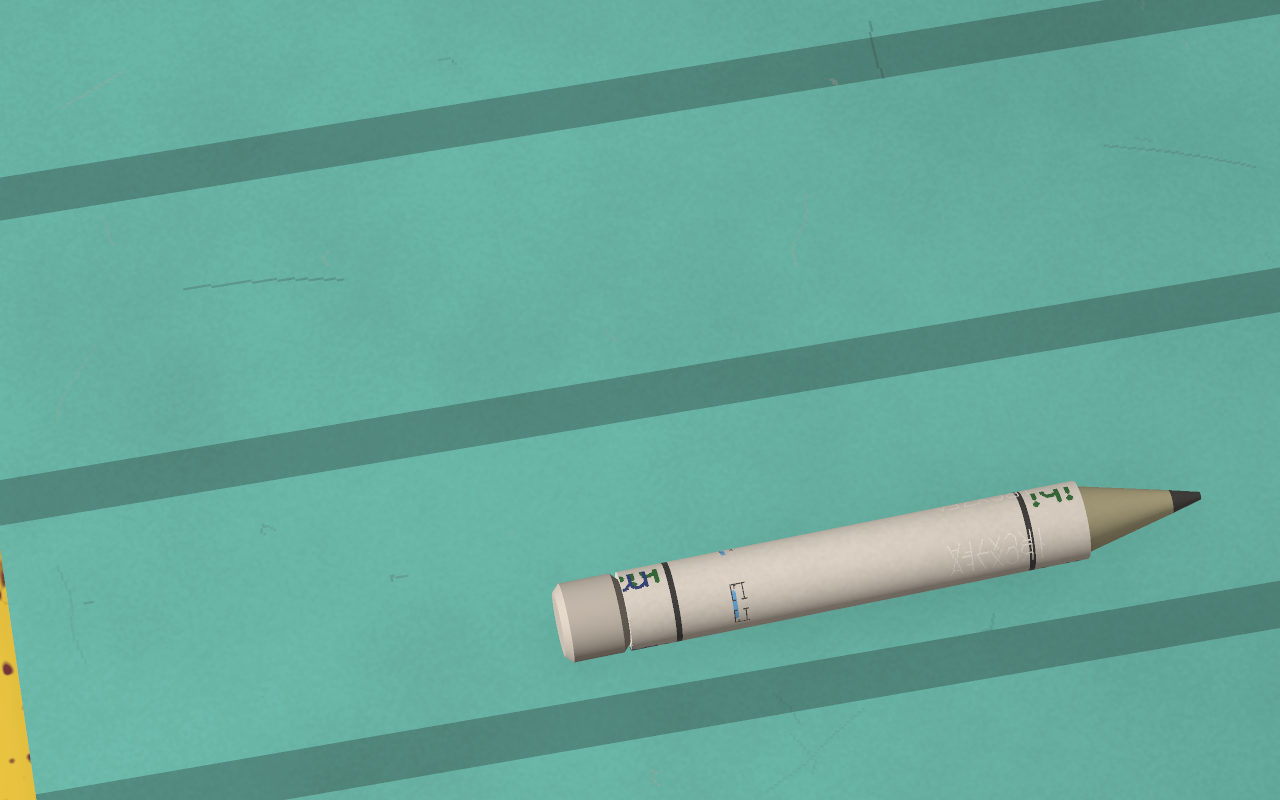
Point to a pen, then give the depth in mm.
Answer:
(849, 566), 656 mm

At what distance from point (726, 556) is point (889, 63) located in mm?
85

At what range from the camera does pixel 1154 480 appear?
0.673m

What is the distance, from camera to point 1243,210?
691mm

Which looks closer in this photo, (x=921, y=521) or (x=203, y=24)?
(x=921, y=521)

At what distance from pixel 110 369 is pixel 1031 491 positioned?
13.0 centimetres

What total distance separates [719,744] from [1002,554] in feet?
0.152

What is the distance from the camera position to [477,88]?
698 millimetres

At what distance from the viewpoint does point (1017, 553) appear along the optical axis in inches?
25.94

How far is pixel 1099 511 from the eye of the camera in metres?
0.661

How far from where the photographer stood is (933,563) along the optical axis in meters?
0.657

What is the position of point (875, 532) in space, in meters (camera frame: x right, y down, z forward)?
(0.032, 0.018, 0.658)

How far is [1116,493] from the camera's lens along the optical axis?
2.175 ft

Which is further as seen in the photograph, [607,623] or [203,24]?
[203,24]

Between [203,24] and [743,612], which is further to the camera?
[203,24]

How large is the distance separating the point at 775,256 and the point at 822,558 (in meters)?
0.052

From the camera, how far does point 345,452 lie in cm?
67.4

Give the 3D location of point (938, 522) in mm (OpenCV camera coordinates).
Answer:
(41, 17, 659)
